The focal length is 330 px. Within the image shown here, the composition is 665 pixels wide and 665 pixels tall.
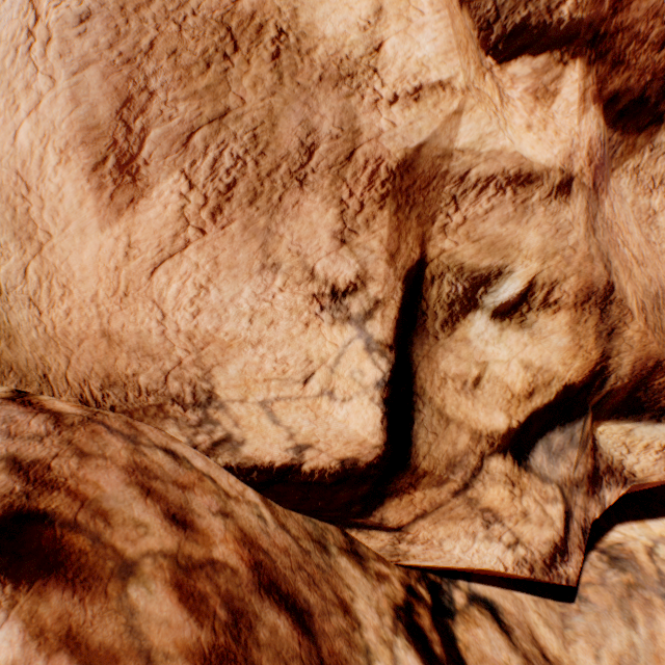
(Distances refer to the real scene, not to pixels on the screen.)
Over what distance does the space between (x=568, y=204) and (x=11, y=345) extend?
4633 millimetres

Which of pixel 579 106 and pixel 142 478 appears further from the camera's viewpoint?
pixel 579 106

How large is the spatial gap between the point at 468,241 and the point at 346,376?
159 centimetres

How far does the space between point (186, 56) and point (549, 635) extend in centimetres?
644

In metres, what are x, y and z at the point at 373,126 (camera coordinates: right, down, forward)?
(0.30, -1.51, 2.43)

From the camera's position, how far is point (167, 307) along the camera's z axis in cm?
225

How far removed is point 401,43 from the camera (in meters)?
2.46

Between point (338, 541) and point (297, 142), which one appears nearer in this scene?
point (297, 142)

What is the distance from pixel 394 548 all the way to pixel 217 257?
3.19m

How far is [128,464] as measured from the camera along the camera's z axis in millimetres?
2303

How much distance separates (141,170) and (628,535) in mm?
7445

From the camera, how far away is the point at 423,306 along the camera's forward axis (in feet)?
9.38

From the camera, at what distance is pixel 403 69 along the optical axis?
2473 mm

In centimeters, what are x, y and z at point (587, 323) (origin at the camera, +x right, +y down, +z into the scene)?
(239, -8, 311)

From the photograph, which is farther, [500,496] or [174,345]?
[500,496]

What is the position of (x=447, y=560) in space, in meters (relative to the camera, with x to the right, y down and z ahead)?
(1.12, 2.22, 3.24)

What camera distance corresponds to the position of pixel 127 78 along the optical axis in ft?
6.36

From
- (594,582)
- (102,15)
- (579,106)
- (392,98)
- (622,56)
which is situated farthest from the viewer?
(594,582)

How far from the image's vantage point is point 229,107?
2.14 meters

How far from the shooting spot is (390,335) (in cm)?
263

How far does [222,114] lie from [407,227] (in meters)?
1.52

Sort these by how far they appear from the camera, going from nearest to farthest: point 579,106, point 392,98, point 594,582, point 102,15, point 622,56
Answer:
point 102,15, point 392,98, point 579,106, point 622,56, point 594,582

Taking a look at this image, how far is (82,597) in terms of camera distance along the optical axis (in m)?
1.53
